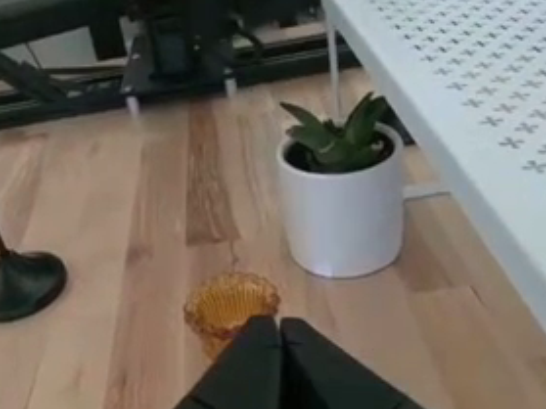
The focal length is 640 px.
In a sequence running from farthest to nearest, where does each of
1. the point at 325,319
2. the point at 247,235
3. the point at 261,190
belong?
the point at 261,190
the point at 247,235
the point at 325,319

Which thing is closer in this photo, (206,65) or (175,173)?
(175,173)

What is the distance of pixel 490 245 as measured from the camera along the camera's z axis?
0.177m

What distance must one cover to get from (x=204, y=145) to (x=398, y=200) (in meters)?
0.242

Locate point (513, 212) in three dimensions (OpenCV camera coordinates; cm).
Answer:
(6.2, 0.2, 17.0)

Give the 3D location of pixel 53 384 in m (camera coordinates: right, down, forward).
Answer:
(-0.123, 0.101, 0.343)

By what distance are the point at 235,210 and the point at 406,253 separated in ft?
0.437

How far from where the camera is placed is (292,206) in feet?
1.283

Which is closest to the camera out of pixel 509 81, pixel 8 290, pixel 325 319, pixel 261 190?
pixel 509 81

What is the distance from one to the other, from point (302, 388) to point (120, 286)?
0.351m

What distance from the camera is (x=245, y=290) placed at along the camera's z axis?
251mm

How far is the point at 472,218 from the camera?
188mm

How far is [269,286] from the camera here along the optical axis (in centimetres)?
25.5

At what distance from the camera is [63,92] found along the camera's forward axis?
681mm

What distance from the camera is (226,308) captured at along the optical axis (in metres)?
0.245

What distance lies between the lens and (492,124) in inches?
8.46

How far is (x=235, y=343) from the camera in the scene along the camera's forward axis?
0.300ft

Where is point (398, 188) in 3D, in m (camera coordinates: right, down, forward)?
(0.072, -0.009, 0.384)

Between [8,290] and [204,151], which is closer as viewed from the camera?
[8,290]

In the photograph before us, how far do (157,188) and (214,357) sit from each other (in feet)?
0.963

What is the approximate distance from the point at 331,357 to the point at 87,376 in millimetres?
292

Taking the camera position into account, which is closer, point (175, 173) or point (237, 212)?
point (237, 212)
